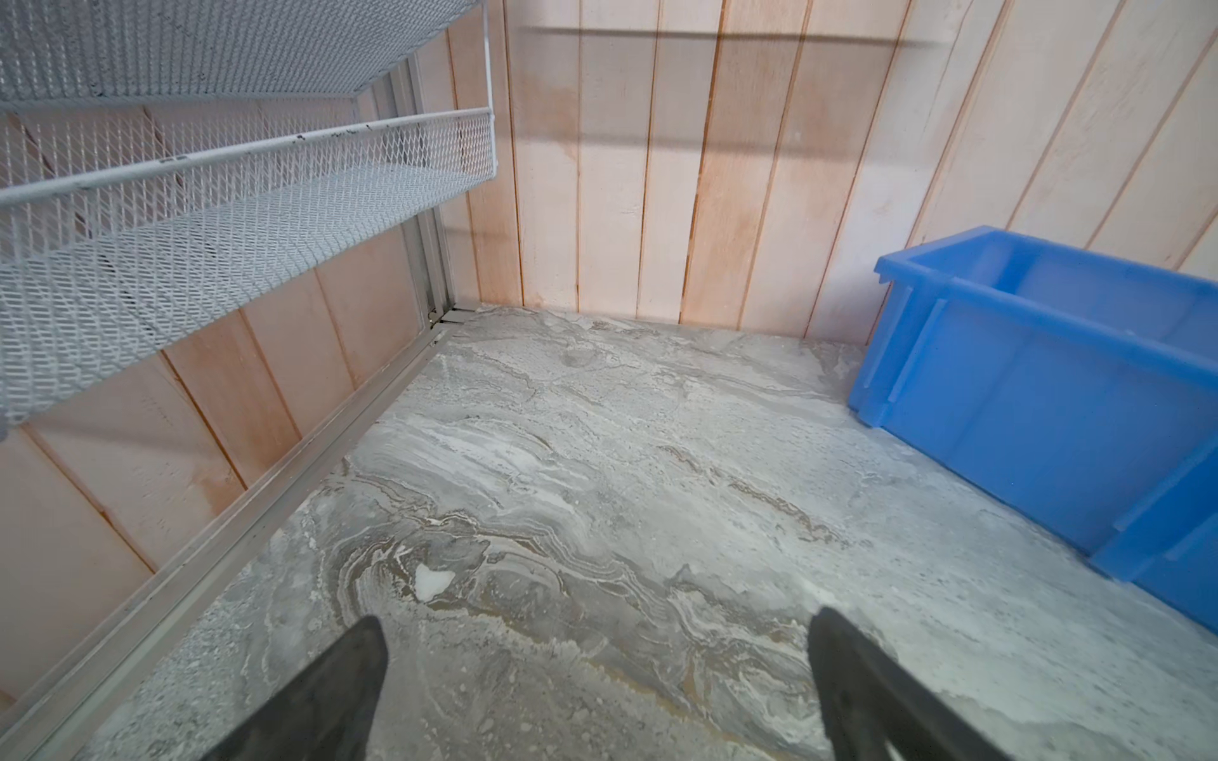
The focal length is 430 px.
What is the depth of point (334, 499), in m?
0.255
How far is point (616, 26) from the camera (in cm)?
35.6
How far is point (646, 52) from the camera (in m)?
0.362
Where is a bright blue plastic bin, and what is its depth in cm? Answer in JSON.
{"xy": [1042, 363], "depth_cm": 22.8}
